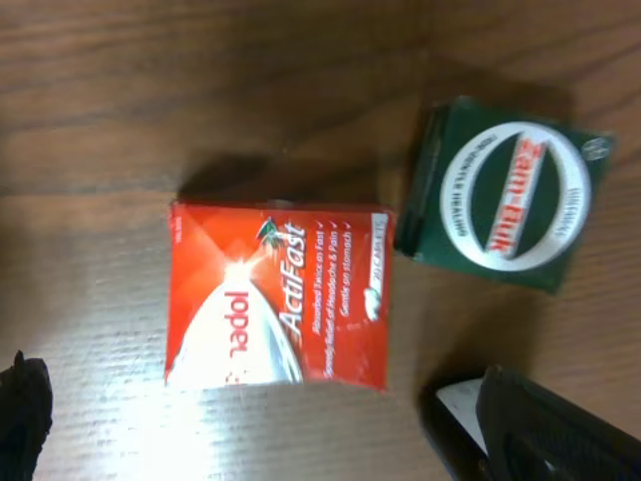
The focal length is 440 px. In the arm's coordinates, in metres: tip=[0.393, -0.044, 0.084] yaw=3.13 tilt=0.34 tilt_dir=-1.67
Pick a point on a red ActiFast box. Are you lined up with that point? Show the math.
Red ActiFast box: pixel (283, 269)
Where the gripper would land: (258, 317)
Gap right in the picture ≈ 0.010 m
Gap up in the picture ≈ 0.017 m
Picture right, in the arm's axes = (cos(yaw), sin(yaw)) = (cos(3.13), sin(3.13)) = (-1.000, 0.012)
Picture up, in the arm's axes = (-sin(yaw), cos(yaw)) = (-0.012, -1.000)
Move = gap right × picture right + gap up × picture up = 0.010 × (-1.000, 0.012) + 0.017 × (-0.012, -1.000) = (-0.010, -0.017) m
Target = tip + move = (0.393, -0.044) + (-0.010, -0.017) = (0.383, -0.061) m
Distance to move = √((-0.010)² + (-0.017)²) = 0.01972 m
Lined up (within 0.02 m)? 0.01972 < 0.02, so yes
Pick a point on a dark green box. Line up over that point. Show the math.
Dark green box: pixel (512, 167)
Where the gripper would land: (258, 317)
Gap right in the picture ≈ 0.093 m
Gap up in the picture ≈ 0.056 m
Picture right, in the arm's axes = (cos(yaw), sin(yaw)) = (cos(3.13), sin(3.13)) = (-1.000, 0.012)
Picture up, in the arm's axes = (-sin(yaw), cos(yaw)) = (-0.012, -1.000)
Move = gap right × picture right + gap up × picture up = 0.093 × (-1.000, 0.012) + 0.056 × (-0.012, -1.000) = (-0.094, -0.055) m
Target = tip + move = (0.393, -0.044) + (-0.094, -0.055) = (0.299, -0.099) m
Distance to move = √((-0.094)² + (-0.055)²) = 0.109 m
Lined up before moving (within 0.02 m)? 0.109 ≥ 0.02, so no
